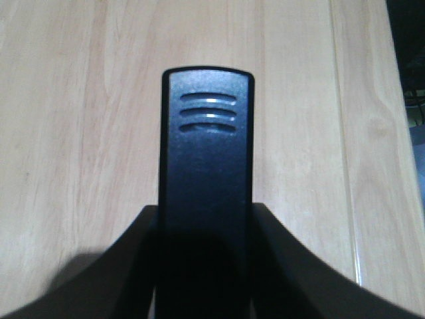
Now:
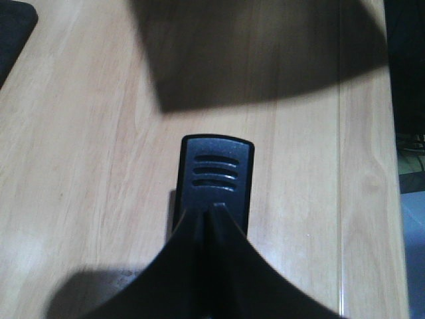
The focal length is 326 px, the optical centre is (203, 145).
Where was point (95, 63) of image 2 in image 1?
[53, 24]
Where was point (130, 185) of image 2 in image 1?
[106, 155]
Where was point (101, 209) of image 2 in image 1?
[75, 186]
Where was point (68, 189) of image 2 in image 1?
[34, 168]
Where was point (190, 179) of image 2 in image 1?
moved
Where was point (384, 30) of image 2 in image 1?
out of view
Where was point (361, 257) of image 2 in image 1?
[374, 209]
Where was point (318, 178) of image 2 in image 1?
[318, 127]
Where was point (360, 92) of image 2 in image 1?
[357, 29]
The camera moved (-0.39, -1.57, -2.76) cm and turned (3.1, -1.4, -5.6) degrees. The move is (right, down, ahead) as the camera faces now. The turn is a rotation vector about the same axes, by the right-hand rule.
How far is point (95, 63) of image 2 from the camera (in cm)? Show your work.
Match in image 1: (53, 24)
Lens distortion: small
With the camera's turn undone = (53, 24) rotated by (-3.1, 1.4, 5.6) degrees = (77, 32)
Parallax in y = 32 - 63 = -31 px
Pixels from centre = 32 - 145 = -113 px
Depth = (focal length * move down - pixels from centre * move ahead) / parallax = (326 * (-1.57) - (-113) * (-2.76)) / (-31) = (-511.82 - 311.88) / (-31) = -823.7 / (-31) = 26.6 cm
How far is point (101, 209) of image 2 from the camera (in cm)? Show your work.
Match in image 1: (75, 186)
Lens distortion: small
With the camera's turn undone = (75, 186) rotated by (-3.1, 1.4, 5.6) degrees = (79, 191)
Parallax in x = 79 - 101 = -22 px
Pixels from centre = 79 - 203 = -124 px
Depth = (focal length * move right - pixels from centre * move ahead) / parallax = (326 * (-0.39) - (-124) * (-2.76)) / (-22) = (-127.14 - 342.24) / (-22) = -469.38 / (-22) = 21.3 cm
